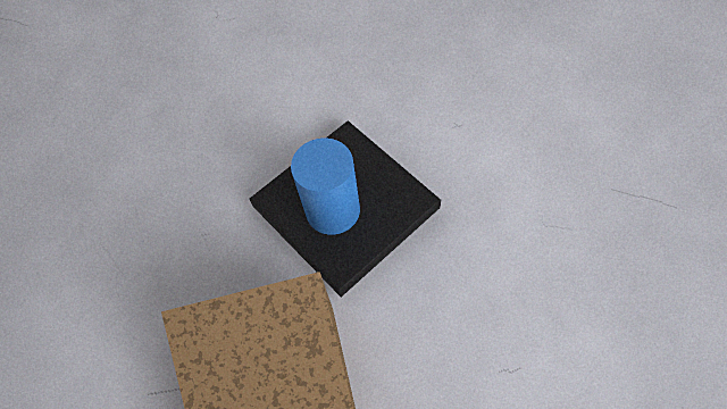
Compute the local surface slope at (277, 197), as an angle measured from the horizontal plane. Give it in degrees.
0°
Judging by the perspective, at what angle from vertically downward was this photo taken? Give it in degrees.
28°
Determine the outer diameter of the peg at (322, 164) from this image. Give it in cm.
2.6 centimeters
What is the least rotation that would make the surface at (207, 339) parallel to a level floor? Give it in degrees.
27°
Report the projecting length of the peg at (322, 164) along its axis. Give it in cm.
4.1 centimeters
